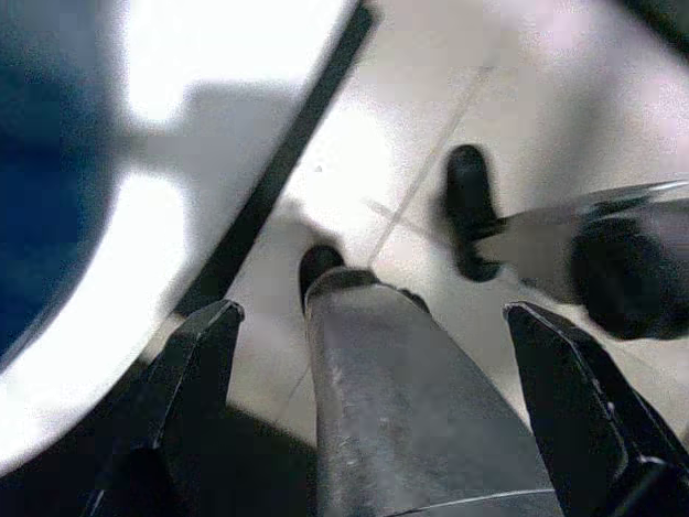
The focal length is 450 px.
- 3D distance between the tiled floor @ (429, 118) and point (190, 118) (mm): 533
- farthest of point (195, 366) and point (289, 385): point (289, 385)
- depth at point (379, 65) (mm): 624
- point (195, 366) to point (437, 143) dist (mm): 626
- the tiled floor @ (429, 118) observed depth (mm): 650
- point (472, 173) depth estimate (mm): 605
